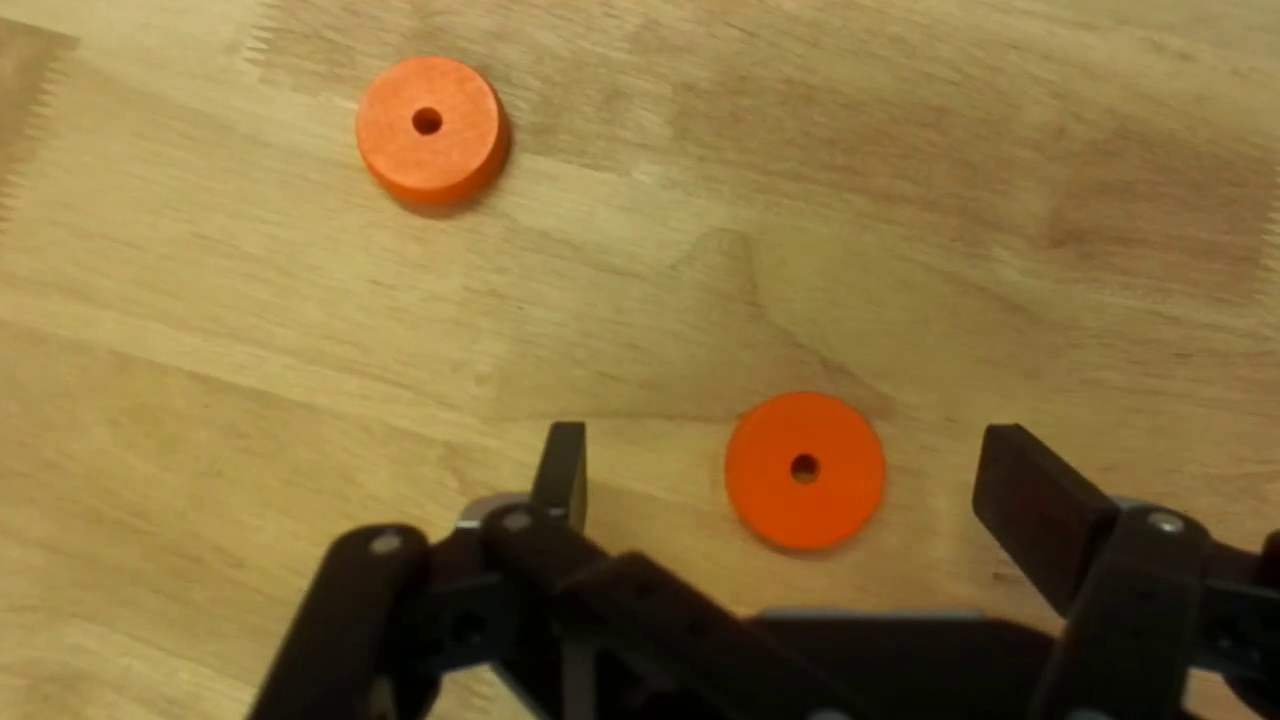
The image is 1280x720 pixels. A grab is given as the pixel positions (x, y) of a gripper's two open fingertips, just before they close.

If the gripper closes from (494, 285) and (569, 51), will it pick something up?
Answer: No

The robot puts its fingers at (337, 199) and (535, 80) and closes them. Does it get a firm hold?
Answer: Yes

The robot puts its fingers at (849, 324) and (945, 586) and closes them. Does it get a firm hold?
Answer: No

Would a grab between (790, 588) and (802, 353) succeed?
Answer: Yes

